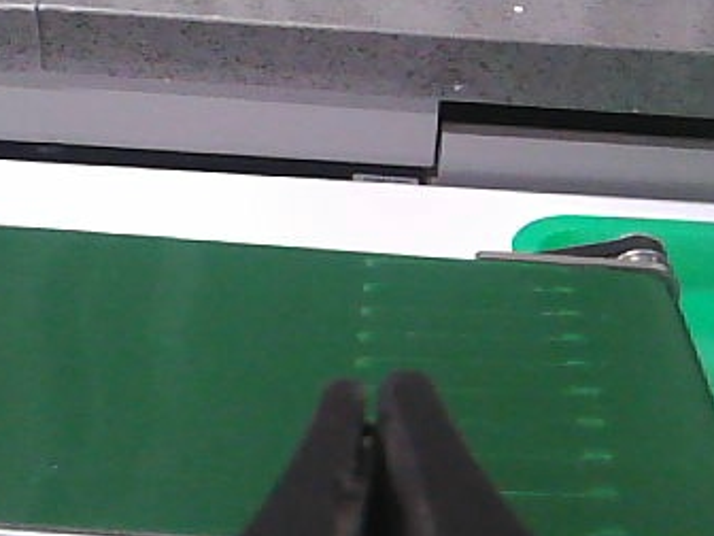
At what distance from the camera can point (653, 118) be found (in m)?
0.588

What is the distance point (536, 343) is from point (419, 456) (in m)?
0.279

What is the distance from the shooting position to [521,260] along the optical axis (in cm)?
41.0

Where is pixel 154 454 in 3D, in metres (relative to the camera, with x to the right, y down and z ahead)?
(-0.059, 0.054, 0.315)

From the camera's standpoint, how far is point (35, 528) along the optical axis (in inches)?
11.51

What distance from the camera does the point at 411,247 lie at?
546mm

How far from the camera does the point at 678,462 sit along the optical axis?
1.053ft

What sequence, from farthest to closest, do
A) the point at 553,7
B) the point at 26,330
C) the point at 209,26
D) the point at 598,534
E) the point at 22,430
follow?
the point at 553,7, the point at 209,26, the point at 26,330, the point at 22,430, the point at 598,534

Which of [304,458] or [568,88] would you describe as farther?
[568,88]

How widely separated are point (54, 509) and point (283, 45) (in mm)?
323

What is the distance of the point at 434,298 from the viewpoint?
38.7 centimetres

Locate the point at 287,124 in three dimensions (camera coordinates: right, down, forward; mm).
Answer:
(-39, -82, 591)

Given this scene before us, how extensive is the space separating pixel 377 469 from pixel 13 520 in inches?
8.97

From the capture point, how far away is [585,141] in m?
0.590

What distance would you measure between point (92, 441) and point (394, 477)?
0.245 metres

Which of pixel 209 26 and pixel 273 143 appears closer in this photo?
pixel 209 26

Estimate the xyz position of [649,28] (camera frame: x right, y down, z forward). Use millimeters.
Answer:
(163, -133, 573)

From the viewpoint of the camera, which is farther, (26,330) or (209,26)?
(209,26)

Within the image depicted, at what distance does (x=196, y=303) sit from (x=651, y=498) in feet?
0.549

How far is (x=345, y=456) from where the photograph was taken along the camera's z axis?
0.310ft

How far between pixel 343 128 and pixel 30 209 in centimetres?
17.6

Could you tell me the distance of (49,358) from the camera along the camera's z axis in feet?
1.150

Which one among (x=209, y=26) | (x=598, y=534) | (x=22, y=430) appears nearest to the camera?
(x=598, y=534)
